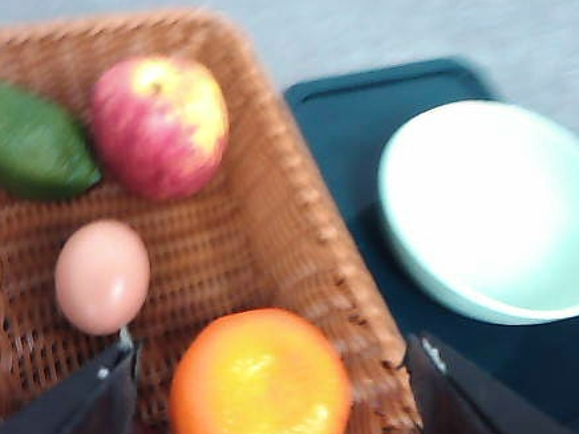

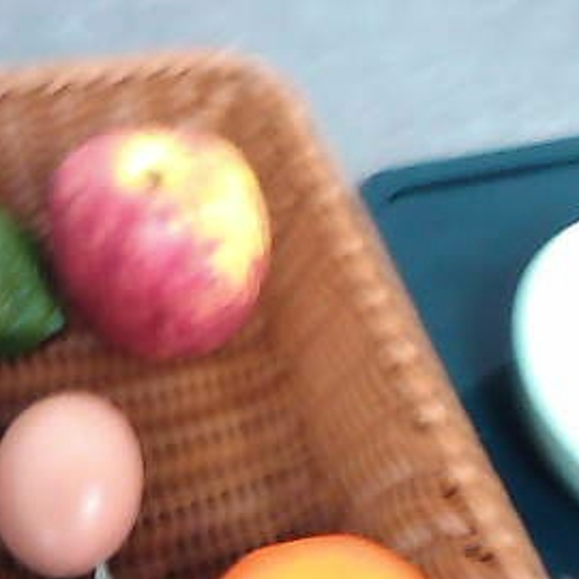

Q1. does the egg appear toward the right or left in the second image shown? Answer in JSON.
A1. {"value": "left"}

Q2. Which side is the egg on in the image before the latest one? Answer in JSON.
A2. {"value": "left"}

